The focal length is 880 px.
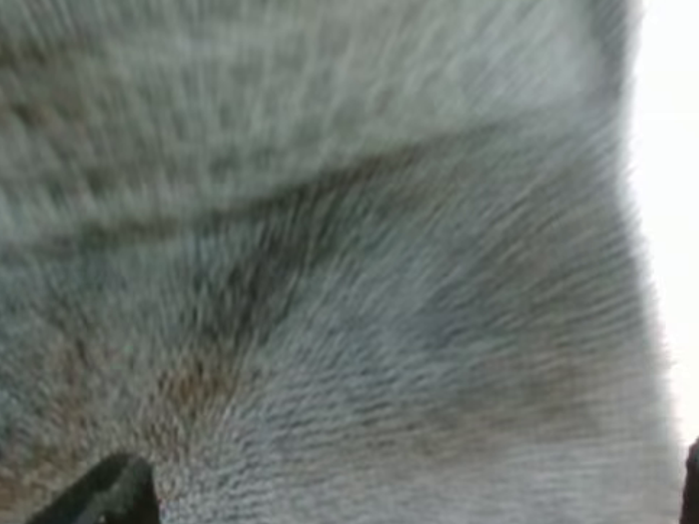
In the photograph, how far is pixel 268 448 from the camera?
0.485 feet

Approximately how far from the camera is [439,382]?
0.149m

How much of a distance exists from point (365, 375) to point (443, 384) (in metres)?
0.014

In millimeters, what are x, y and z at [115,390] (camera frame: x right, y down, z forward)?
(-37, 20, 140)

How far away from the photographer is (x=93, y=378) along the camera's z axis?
0.454 ft

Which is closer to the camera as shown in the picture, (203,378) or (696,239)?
(203,378)

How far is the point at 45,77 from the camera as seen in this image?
0.123m

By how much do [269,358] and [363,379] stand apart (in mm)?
16

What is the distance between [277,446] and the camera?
5.82 inches

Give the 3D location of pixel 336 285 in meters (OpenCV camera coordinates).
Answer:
(-0.002, 0.004, 0.141)

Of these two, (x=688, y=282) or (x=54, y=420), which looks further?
(x=688, y=282)

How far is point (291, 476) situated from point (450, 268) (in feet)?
0.147

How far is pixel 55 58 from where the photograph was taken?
0.122 meters

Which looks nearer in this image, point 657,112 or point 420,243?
point 420,243

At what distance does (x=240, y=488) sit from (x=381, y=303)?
0.040m

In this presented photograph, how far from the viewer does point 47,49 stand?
12.1 centimetres

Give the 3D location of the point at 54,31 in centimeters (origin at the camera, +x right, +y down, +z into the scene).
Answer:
(-3.9, -3.1, 12.0)

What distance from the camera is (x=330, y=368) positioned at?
14.5 centimetres

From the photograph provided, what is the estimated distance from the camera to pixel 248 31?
0.124 meters

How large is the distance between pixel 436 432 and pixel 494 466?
14mm
